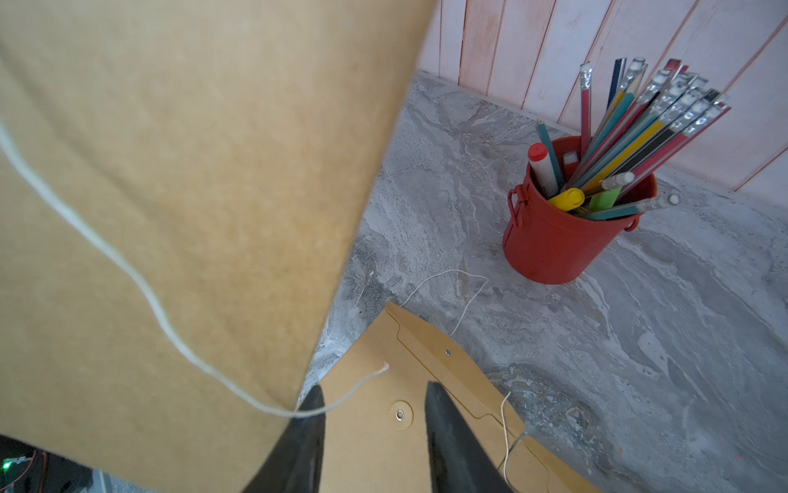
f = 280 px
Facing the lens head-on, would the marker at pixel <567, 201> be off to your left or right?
left

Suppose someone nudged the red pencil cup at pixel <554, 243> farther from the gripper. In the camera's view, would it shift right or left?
right

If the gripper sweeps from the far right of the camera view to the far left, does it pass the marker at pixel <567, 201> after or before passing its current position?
before

